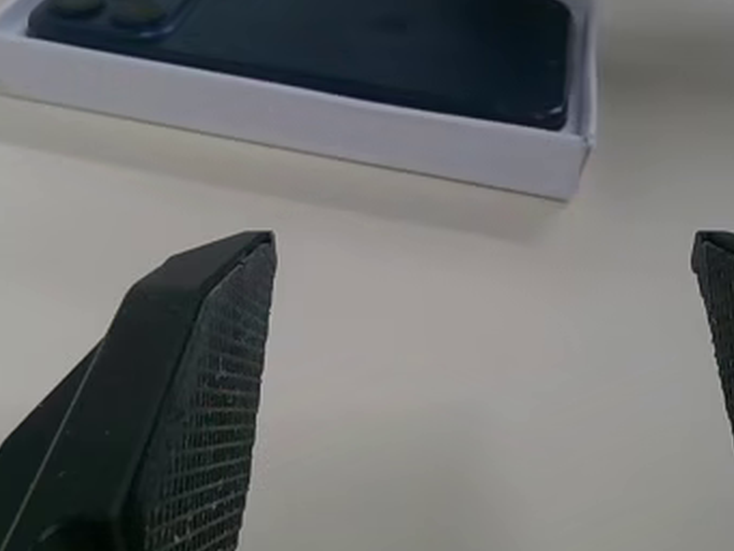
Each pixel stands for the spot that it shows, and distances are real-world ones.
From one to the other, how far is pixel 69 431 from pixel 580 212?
0.19 metres

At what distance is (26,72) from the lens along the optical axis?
0.792 ft

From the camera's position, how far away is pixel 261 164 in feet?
0.79

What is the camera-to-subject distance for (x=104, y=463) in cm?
6.3

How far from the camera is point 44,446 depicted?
0.216ft

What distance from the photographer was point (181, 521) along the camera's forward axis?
70 millimetres

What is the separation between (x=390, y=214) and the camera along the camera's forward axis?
0.752 feet

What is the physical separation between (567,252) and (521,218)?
1.7 cm

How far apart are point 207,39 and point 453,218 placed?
0.08 metres

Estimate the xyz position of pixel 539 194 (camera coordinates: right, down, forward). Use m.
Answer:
(0.048, -0.023, 0.234)

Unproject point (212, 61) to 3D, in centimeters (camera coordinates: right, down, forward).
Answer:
(-4.2, -5.8, 22.7)

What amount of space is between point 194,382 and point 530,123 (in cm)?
16.3

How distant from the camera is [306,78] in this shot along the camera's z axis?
0.737 ft

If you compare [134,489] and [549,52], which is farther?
[549,52]

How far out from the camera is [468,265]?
8.57 inches

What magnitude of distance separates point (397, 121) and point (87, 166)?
8.7 cm

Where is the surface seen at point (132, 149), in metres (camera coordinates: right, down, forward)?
(-0.067, -0.036, 0.242)

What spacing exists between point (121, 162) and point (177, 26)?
0.04m

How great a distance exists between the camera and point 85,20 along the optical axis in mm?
233
